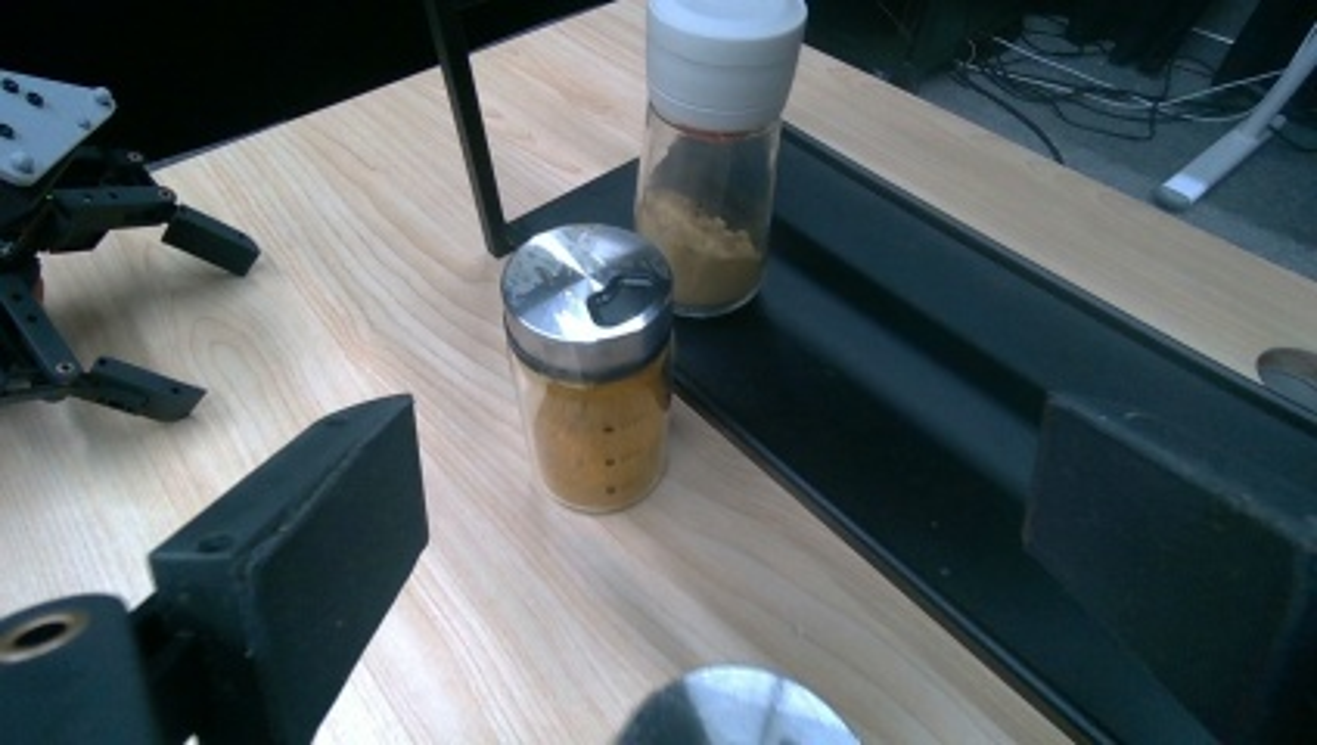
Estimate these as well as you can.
I need the width of the shiny metal shaker lid located at (588, 274). Answer: 2.0 inches.
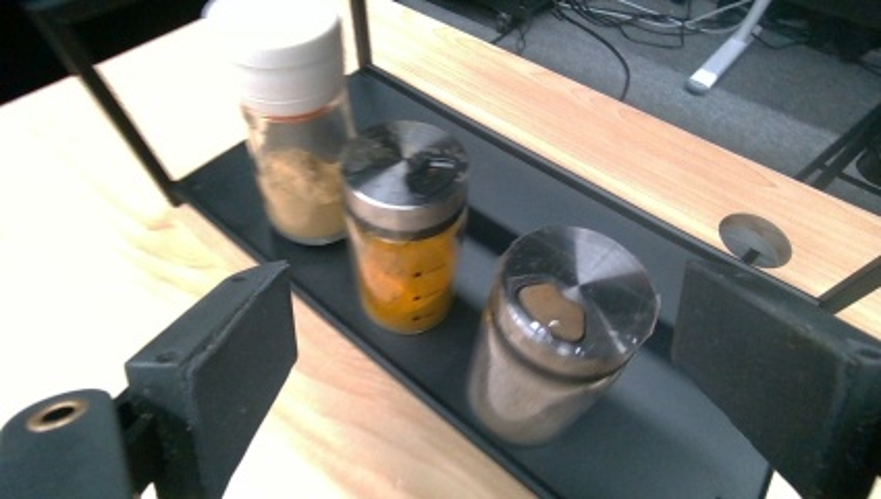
I need the width of the spice jar located at (406, 163). Answer: 2.0 inches.
